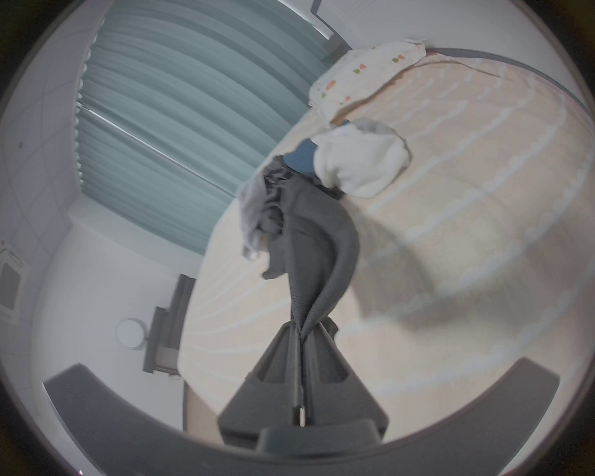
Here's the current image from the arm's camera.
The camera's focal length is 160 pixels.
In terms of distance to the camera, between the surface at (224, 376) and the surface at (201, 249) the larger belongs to the surface at (201, 249).
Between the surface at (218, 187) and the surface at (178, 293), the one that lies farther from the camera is the surface at (178, 293).
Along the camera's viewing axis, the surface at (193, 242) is 2.39 meters out.
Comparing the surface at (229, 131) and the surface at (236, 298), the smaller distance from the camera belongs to the surface at (236, 298).
